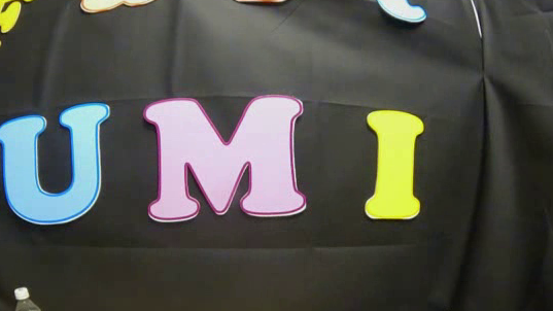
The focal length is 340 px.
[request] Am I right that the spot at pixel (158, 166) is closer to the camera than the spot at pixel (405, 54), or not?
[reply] Yes
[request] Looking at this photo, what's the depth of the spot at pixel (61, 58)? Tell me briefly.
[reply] The z-distance from the camera to the spot at pixel (61, 58) is 74 cm.
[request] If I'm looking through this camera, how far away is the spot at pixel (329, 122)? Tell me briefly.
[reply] The distance from the camera to the spot at pixel (329, 122) is 80 cm.
